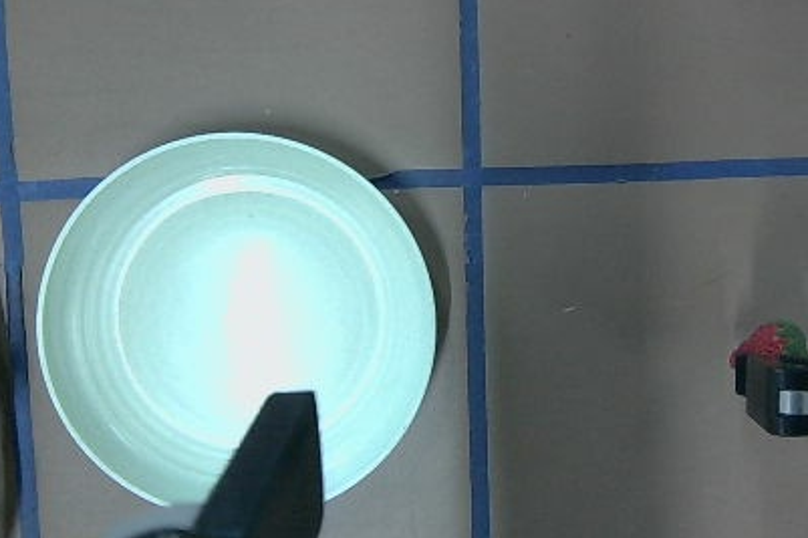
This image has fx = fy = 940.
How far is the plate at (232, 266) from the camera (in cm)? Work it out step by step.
True size ≈ 19.7 cm
Edge pixels: (36, 325), (433, 308)
Size in the image = √((433 − 36)² + (325 − 308)²) = 397 px
Distance from the camera = focal length × true size / size in the image = 940 × 19.7 / 397 = 46.6 cm
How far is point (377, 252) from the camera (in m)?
0.492
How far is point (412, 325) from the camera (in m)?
0.493
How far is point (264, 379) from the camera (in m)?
0.497
